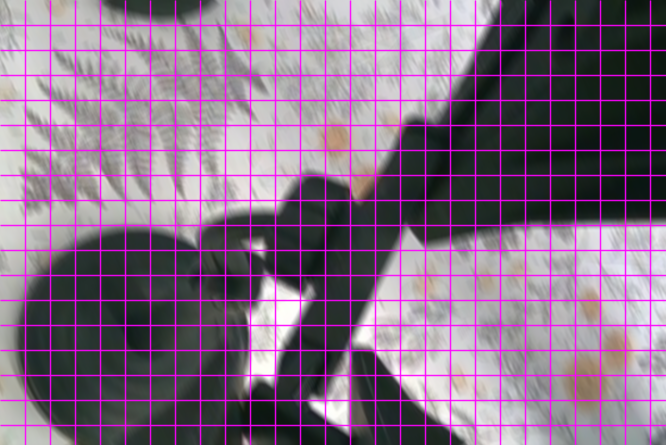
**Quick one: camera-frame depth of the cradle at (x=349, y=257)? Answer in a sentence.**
The range from the camera to the cradle at (x=349, y=257) is 5.8 inches.

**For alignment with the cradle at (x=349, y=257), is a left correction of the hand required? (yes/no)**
no

